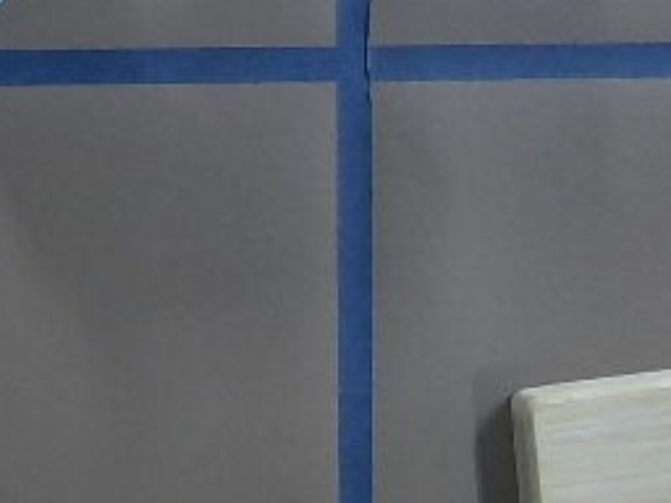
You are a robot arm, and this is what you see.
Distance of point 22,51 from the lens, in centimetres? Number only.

33.5

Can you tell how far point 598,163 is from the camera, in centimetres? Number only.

36.1

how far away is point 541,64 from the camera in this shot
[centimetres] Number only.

35.9

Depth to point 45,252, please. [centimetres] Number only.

33.6

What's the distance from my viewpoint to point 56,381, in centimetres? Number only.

33.7

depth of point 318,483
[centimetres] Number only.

34.9

